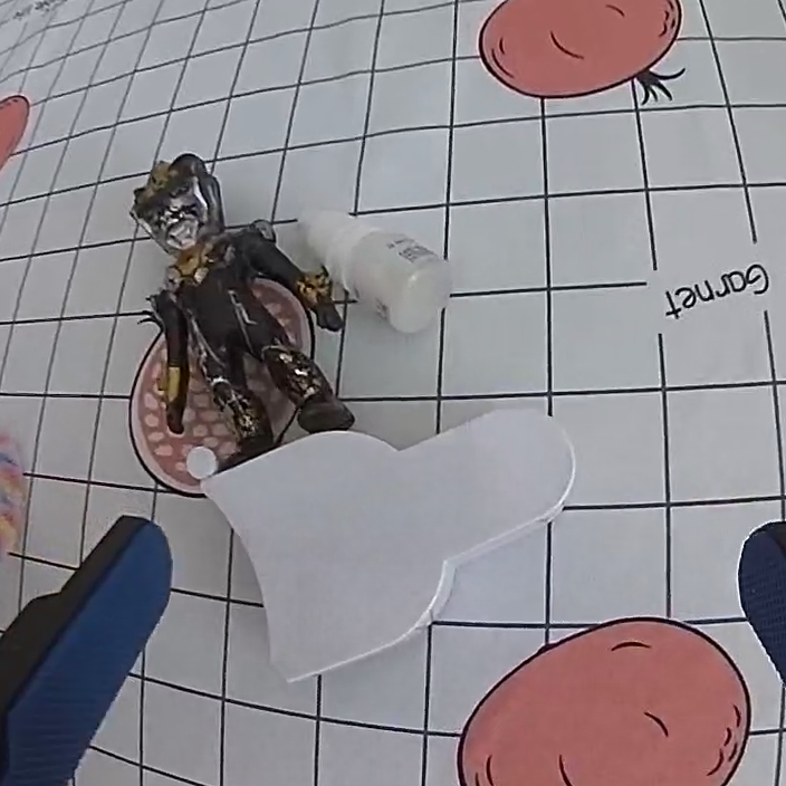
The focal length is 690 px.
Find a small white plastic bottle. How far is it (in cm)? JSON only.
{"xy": [382, 271], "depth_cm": 17.5}
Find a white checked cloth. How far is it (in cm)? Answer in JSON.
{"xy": [661, 160], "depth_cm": 19.2}
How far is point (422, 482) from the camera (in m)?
0.153
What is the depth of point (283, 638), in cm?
14.2
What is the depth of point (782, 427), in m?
0.157
